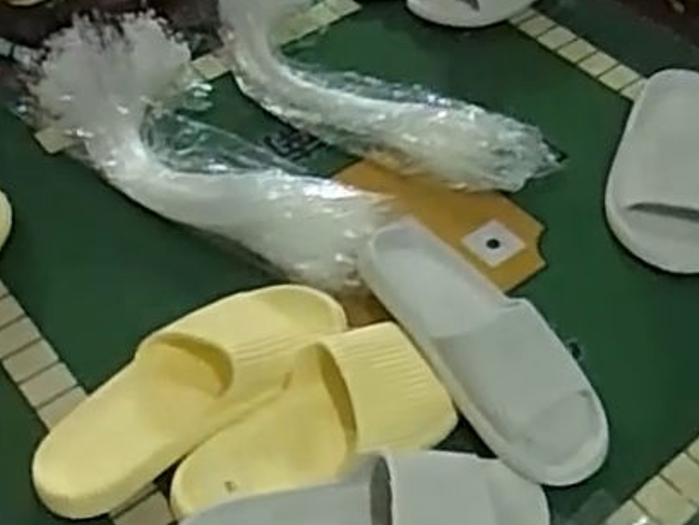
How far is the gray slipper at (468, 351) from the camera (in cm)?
82.4
